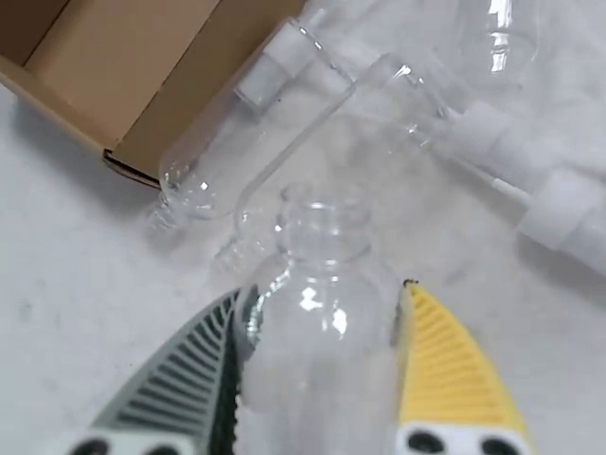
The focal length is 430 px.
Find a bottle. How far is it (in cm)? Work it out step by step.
Position in the image: (253, 118)
Edge pixels: (149, 224), (323, 50)
Size in the image = √((323 - 149)² + (224 - 50)²) = 246 px
True size ≈ 12.4 cm
Depth = focal length · true size / size in the image = 430 · 12.4 / 246 = 21.7 cm
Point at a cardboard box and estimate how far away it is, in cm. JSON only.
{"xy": [123, 71], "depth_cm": 25.8}
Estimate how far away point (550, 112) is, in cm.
17.7
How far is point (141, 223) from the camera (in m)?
0.224
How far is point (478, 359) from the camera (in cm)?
9.5
